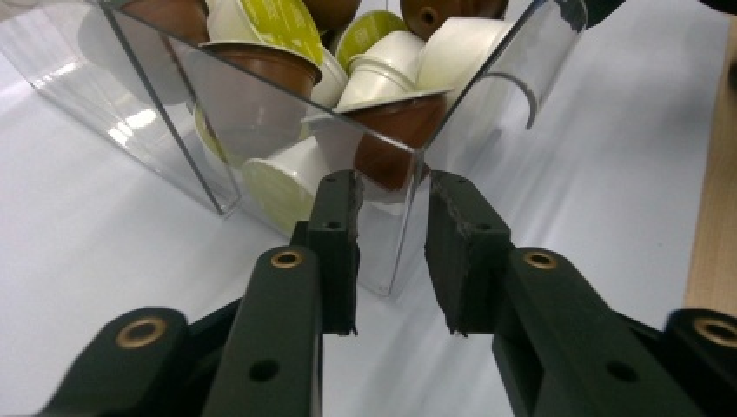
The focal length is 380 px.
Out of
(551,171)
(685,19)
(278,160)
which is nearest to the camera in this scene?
(278,160)

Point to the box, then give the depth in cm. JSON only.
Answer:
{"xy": [159, 105], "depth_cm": 14.7}

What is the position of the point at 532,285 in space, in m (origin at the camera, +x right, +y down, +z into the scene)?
(0.029, 0.014, 0.066)

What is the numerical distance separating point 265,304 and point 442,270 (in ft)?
0.151

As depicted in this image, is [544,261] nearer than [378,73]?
Yes

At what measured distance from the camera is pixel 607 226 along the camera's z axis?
0.644ft

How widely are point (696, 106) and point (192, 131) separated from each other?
0.312 m

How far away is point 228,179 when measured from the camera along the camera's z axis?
17.5cm

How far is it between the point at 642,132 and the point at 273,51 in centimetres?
23.1

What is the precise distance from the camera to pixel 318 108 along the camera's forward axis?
9.0 centimetres

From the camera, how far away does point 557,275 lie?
0.226 ft

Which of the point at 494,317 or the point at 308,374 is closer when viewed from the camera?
the point at 308,374

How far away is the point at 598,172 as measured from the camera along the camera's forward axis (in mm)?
218

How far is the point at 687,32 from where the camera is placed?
0.306 meters

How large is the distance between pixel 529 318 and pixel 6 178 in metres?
0.282

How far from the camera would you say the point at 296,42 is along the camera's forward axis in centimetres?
16.3

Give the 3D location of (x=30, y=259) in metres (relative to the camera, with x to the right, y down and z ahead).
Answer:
(-0.167, 0.025, 0.185)

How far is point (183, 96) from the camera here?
0.128 metres
